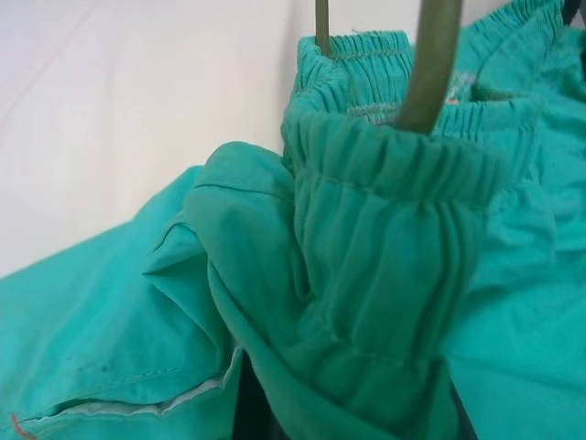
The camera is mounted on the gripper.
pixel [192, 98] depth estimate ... 234 mm.
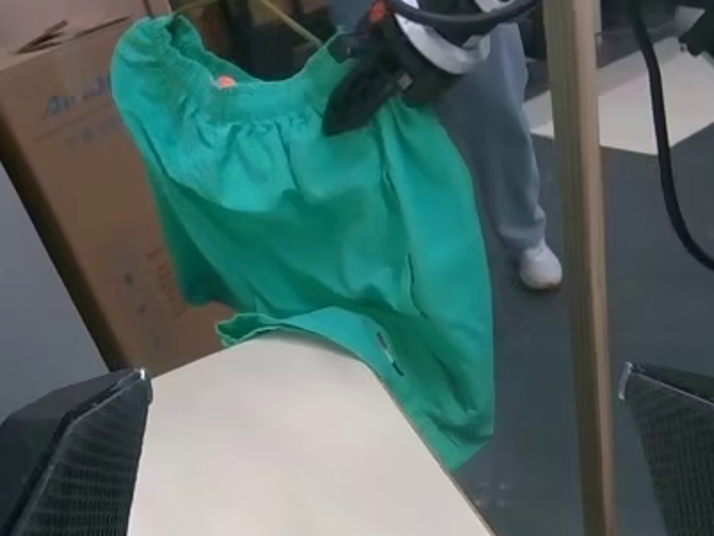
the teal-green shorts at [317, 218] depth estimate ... 489 mm.
